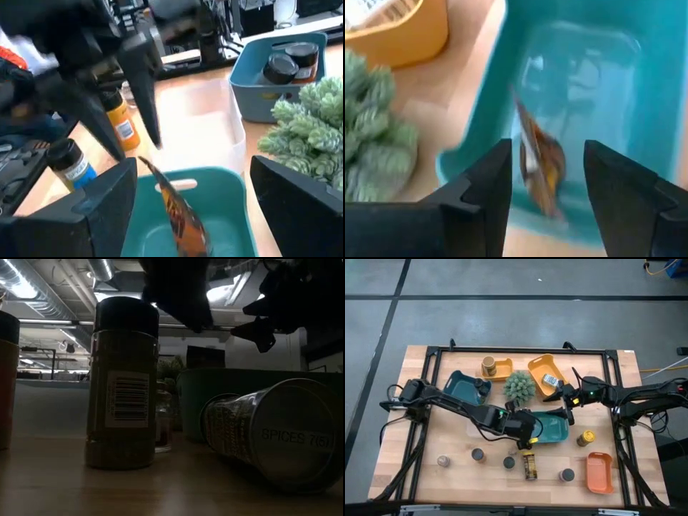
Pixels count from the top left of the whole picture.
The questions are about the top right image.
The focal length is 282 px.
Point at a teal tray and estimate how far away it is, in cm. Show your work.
Location: (669, 48)
Endpoints: (490, 58), (682, 127)
Span in the image = √((682 − 490)² + (127 − 58)²) = 204 px
True span ≈ 15.1 cm
Depth = focal length × true span / span in the image = 282 × 15.1 / 204 = 20.9 cm
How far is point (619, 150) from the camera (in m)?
0.24
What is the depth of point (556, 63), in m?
0.28
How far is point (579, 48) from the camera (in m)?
0.28
